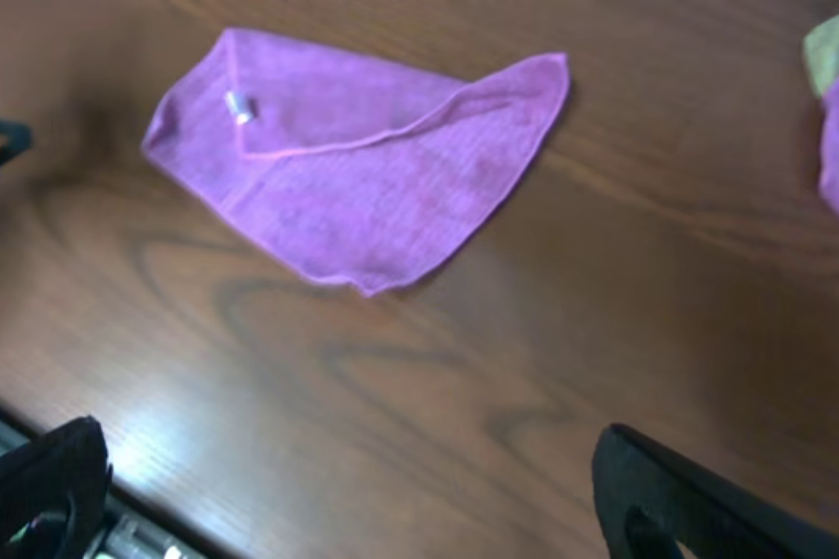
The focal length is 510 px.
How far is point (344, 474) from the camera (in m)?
0.368
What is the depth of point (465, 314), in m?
0.397
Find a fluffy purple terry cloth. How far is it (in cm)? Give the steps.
Pixel: (375, 160)
Edge pixels: (143, 149), (517, 178)
Size in the image = sqrt((517 - 143)^2 + (178 - 149)^2) = 375 px
Physical size ≈ 33.1 cm
Distance from the camera = focal length * physical size / size in the image = 510 * 33.1 / 375 = 45.0 cm
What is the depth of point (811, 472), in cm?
35.0
